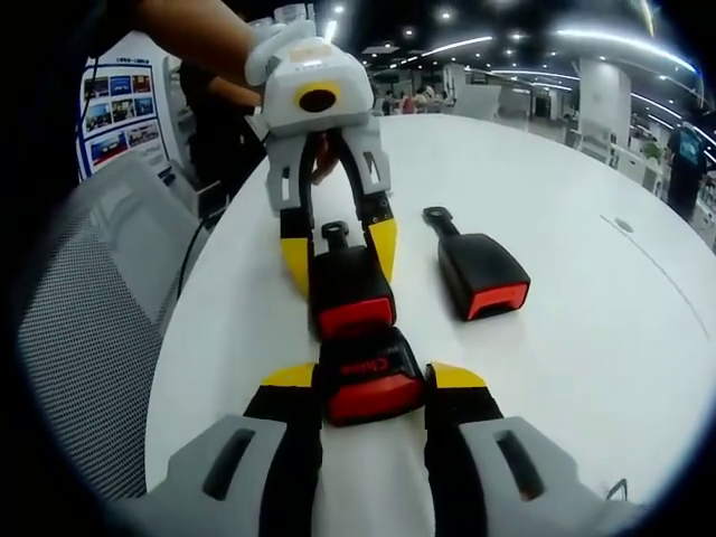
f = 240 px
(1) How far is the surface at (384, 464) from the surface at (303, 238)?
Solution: About 15.7 cm.
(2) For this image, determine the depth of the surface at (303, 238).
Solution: About 17.2 cm.
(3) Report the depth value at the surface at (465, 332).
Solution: About 14.5 cm.
